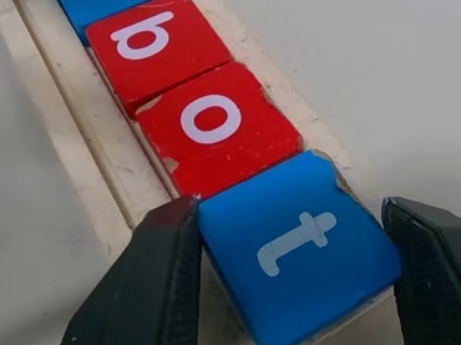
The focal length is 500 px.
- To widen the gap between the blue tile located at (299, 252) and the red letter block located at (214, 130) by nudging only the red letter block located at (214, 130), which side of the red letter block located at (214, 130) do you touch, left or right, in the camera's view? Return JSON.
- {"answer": "right"}
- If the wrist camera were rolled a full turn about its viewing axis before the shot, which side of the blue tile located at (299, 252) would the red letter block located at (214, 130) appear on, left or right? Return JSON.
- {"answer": "left"}
